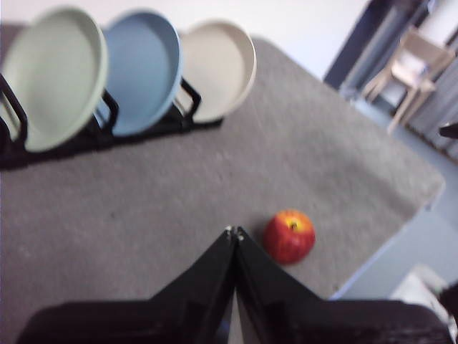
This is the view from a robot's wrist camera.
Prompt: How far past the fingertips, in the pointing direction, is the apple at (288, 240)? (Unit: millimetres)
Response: Close to 256 mm.

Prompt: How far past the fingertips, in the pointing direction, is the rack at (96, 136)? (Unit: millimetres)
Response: Close to 359 mm.

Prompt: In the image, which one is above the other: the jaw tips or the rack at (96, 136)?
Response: The rack at (96, 136) appears above the jaw tips in the image.

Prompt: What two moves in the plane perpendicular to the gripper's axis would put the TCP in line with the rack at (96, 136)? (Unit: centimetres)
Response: You'd move 20.5 cm to the left and 4.8 cm down.

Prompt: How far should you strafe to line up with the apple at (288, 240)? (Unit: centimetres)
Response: Around 7.2 cm to the right.

